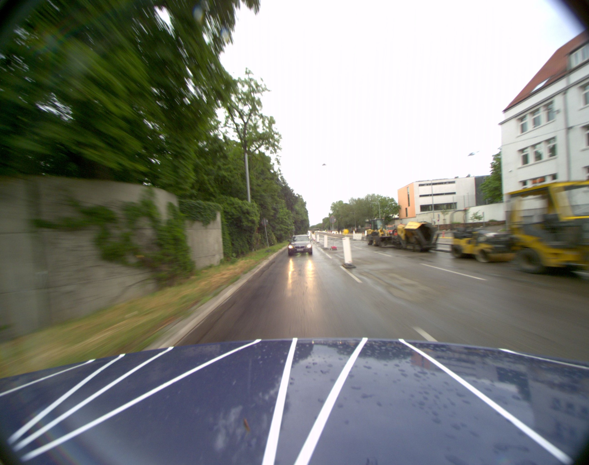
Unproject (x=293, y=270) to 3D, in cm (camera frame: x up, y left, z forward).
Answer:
(-156, 10, 911)

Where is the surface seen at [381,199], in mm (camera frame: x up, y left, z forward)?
(11784, -28883, 69888)

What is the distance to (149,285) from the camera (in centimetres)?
705

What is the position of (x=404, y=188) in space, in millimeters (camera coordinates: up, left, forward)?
(14883, -34980, 66665)

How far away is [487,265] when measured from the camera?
8326mm

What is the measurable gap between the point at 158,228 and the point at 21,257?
3.10 meters

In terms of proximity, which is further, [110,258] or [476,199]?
[476,199]

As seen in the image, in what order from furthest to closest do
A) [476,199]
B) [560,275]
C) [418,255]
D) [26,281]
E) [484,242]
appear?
[476,199] → [418,255] → [484,242] → [560,275] → [26,281]

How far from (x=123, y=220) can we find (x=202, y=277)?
3597 mm

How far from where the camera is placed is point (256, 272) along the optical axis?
8.60m

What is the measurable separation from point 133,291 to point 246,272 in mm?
3615

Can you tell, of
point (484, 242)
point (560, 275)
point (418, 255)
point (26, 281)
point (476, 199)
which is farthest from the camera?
point (476, 199)

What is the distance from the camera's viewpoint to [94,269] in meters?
6.00

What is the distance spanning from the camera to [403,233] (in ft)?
48.4

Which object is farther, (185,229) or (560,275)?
(185,229)

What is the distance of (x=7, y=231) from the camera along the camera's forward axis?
526cm

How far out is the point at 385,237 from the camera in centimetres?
1802

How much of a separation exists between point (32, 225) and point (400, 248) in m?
18.4

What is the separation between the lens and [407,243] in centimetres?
1499

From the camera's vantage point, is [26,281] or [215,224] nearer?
[26,281]

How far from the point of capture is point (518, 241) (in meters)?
6.73

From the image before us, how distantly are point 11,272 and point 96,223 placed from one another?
2.11 meters

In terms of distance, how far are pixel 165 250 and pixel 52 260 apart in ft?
8.78
